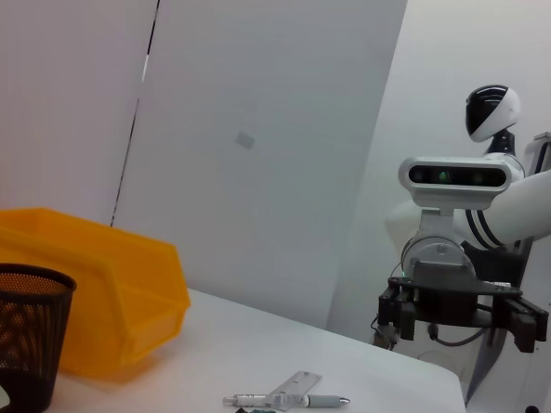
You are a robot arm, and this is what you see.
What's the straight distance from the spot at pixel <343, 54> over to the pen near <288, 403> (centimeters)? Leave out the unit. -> 55.5
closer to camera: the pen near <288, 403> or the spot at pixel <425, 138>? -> pen near <288, 403>
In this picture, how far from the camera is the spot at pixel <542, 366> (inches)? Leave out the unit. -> 76.6
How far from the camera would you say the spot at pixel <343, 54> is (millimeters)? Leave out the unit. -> 901
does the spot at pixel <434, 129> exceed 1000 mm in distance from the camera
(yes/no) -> yes
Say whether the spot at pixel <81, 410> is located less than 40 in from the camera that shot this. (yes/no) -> yes
